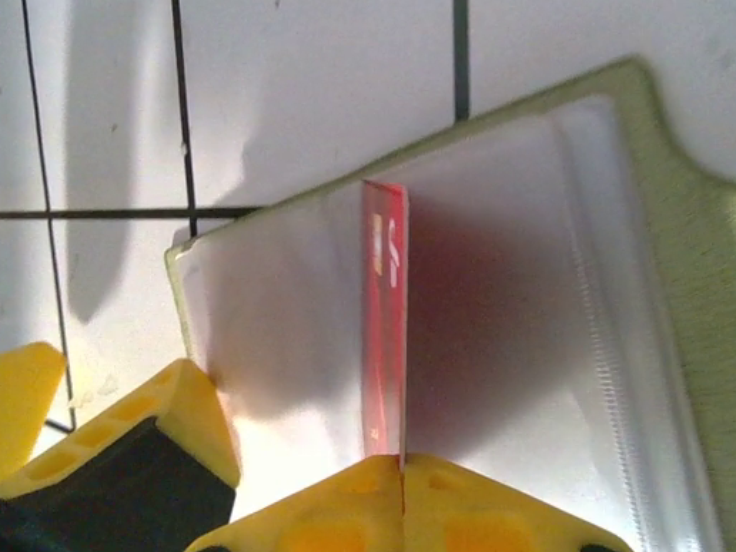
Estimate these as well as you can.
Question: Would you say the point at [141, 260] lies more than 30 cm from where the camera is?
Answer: nope

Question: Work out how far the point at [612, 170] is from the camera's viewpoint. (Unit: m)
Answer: ~0.11 m

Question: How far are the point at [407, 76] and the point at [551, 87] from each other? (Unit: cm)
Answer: ~4 cm

